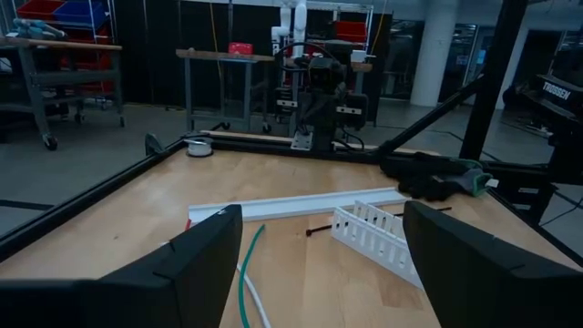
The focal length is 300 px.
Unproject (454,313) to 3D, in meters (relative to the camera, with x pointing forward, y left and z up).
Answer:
(0.077, -0.042, -0.039)

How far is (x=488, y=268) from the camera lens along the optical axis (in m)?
0.06

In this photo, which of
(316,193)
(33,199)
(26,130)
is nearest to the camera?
(316,193)

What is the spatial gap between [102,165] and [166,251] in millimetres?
2816

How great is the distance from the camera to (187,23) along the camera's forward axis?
4.07 m

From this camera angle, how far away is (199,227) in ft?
0.28

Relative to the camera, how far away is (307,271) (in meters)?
0.35

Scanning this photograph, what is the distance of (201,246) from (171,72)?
479.1 cm

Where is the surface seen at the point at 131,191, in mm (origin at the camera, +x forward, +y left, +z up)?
(511, 281, -44)

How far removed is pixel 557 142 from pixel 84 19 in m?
4.91

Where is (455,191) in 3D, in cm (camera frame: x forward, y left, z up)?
(61.4, -34.0, -5.3)

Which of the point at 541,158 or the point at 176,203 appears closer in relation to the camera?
the point at 176,203

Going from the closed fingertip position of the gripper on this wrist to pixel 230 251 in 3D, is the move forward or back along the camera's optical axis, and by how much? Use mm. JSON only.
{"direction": "back", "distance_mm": 20}

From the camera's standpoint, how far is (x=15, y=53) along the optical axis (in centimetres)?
278.0

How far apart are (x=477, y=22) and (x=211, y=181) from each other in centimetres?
569.7

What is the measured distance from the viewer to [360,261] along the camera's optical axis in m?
0.38

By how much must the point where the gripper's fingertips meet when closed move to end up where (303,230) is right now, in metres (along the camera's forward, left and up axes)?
(0.326, -0.005, -0.076)

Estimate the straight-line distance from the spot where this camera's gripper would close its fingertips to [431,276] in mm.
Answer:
41

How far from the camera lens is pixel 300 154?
0.76 m

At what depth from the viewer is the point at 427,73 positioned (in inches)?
196.54

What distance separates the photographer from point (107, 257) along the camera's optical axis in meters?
0.35

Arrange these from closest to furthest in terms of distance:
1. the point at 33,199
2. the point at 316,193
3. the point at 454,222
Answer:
the point at 454,222 < the point at 316,193 < the point at 33,199

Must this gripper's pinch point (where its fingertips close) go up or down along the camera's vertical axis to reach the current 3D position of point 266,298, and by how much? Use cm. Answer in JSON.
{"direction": "down", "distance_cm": 11.9}

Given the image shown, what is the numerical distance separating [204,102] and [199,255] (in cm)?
390.9

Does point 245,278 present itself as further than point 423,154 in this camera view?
No

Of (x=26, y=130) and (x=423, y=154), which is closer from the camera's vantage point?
(x=423, y=154)

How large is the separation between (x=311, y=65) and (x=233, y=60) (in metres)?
2.31
